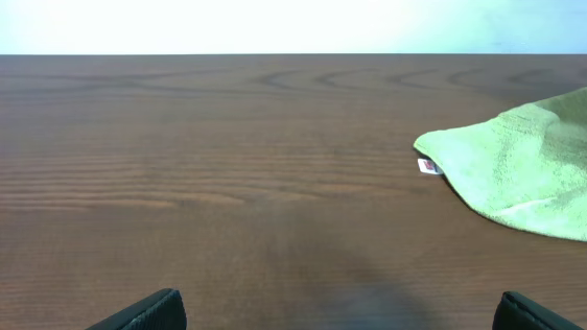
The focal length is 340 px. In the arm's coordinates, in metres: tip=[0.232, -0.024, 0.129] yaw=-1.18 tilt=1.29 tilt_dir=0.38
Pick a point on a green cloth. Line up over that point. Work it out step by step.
Green cloth: pixel (550, 167)
Spot straight below the gripper: below the picture
Gap right in the picture ≈ 0.245 m
Gap up in the picture ≈ 0.248 m
Picture right, in the arm's axes = (cos(yaw), sin(yaw)) = (cos(-1.18), sin(-1.18)) = (0.381, -0.925)
Picture up, in the arm's axes = (-sin(yaw), cos(yaw)) = (0.925, 0.381)
Move = gap right × picture right + gap up × picture up = 0.245 × (0.381, -0.925) + 0.248 × (0.925, 0.381) = (0.323, -0.132) m
New position = tip + move = (0.232, -0.024) + (0.323, -0.132) = (0.555, -0.156) m
Distance to move = √(0.323² + (-0.132)²) = 0.349 m
Already lined up (within 0.02 m)? 0.349 ≥ 0.02, so no
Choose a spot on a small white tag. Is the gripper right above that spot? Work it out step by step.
Small white tag: pixel (428, 166)
Spot straight below the gripper: below the picture
Gap right in the picture ≈ 0.106 m
Gap up in the picture ≈ 0.243 m
Picture right, in the arm's axes = (cos(yaw), sin(yaw)) = (cos(-1.18), sin(-1.18)) = (0.381, -0.925)
Picture up, in the arm's axes = (-sin(yaw), cos(yaw)) = (0.925, 0.381)
Move = gap right × picture right + gap up × picture up = 0.106 × (0.381, -0.925) + 0.243 × (0.925, 0.381) = (0.265, -0.005) m
New position = tip + move = (0.232, -0.024) + (0.265, -0.005) = (0.497, -0.029) m
Distance to move = √(0.265² + (-0.005)²) = 0.265 m
Lined up (within 0.02 m)? 0.265 ≥ 0.02, so no
